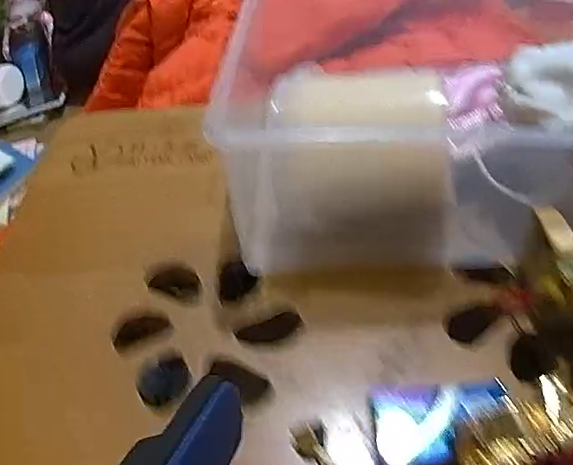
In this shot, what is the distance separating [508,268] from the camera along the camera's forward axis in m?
0.220

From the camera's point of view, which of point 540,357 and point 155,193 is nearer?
point 540,357

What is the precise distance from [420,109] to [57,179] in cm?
20.4

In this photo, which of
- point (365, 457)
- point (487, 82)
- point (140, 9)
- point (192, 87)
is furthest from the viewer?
point (140, 9)

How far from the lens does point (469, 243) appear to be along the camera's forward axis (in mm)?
211

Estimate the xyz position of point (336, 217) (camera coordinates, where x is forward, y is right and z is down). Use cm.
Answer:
(20.2, 1.9, -0.6)

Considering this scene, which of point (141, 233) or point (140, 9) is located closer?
point (141, 233)

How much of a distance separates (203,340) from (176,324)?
14 mm

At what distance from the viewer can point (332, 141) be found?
0.171 meters

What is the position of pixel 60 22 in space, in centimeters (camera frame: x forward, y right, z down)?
(95.2, -48.2, -40.6)

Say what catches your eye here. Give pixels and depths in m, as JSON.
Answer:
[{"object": "blue packet", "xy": [429, 423], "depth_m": 0.168}]

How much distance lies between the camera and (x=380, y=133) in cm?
17.0

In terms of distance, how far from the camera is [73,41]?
927 mm

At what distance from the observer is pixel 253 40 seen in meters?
0.255

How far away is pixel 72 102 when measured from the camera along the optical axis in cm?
98.4

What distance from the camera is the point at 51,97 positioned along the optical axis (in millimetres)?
996

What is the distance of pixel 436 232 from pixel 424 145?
4.7cm

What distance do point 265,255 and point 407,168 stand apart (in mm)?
71
